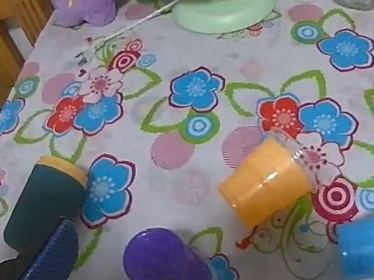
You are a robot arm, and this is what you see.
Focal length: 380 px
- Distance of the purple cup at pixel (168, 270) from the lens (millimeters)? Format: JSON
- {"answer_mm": 271}
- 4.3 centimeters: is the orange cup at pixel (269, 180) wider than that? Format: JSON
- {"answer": true}
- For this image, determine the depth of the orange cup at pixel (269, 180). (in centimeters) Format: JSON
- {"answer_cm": 33.8}
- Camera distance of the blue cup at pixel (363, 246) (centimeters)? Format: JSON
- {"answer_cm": 28.7}
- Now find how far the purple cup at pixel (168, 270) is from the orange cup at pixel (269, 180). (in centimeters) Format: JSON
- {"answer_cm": 12.3}
